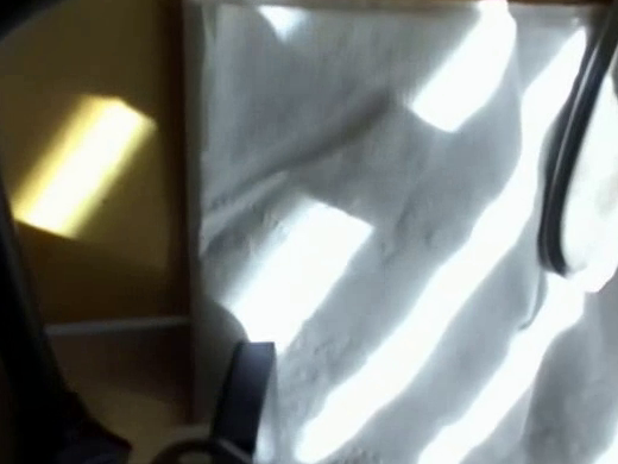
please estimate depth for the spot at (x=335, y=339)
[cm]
16.7
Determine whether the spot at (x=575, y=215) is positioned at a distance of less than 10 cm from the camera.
no
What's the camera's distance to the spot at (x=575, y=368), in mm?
190
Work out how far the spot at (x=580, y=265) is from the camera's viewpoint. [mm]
185
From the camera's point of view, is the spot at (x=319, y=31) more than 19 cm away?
no
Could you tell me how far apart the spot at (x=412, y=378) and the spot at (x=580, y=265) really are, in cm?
4.5
